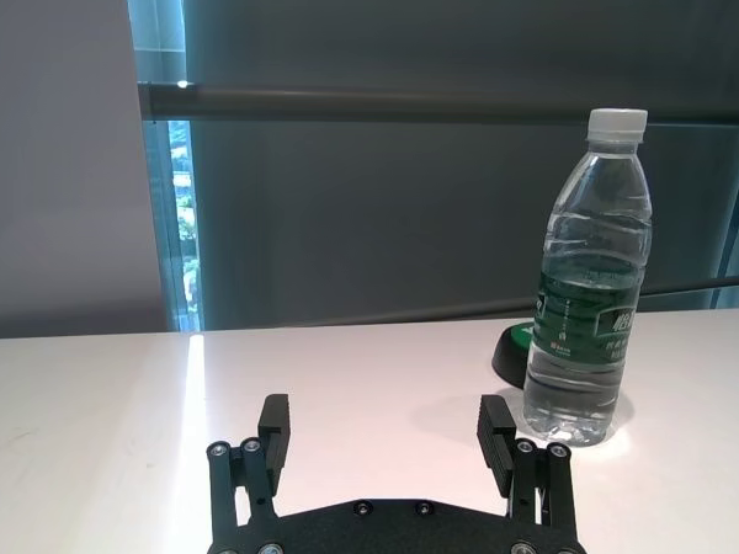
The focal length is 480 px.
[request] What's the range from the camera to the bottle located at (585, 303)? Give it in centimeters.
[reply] I'd estimate 31.5 centimeters.
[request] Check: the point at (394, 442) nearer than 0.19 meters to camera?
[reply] no
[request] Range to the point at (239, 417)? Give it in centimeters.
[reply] It's 36.8 centimeters away.
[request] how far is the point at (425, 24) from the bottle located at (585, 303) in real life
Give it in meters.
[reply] Somewhere around 0.755 meters.
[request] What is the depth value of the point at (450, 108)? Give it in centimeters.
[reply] Maybe 71.5 centimeters.
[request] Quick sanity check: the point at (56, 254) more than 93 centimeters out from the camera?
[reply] no
